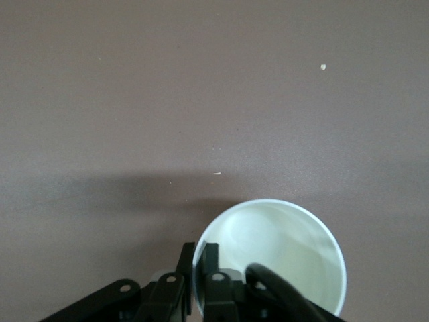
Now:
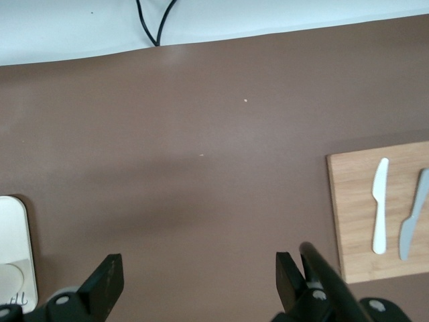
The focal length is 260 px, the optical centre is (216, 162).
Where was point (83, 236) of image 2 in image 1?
out of view
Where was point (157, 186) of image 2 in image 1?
[108, 231]
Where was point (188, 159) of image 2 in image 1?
[183, 180]
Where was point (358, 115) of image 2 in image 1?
out of view
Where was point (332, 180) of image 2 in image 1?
out of view
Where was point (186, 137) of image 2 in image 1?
[185, 131]
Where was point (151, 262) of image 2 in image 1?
out of view
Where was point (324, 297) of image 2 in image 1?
on the gripper
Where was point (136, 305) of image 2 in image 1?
out of view
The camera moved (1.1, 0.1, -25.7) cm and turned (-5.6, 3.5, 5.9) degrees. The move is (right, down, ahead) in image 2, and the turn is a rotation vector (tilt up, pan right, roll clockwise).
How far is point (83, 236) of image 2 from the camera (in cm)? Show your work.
In image 1: out of view, so can't triangulate
Estimated depth ≈ 46.5 cm
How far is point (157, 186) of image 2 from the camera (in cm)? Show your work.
In image 1: (108, 231)
Lens distortion: small
Without the rotation = (108, 231) rotated by (5.6, -3.5, -5.9) degrees = (98, 217)
Parallax in x = 98 − 157 = -59 px
Pixels from centre = 98 − 216 = -118 px
Depth = (focal length × move right − pixels from centre × move ahead) / parallax = (260 × 1.1 − (-118) × (-25.7)) / (-59) = (286 − 3032.6) / (-59) = -2746.6 / (-59) = 46.6 cm
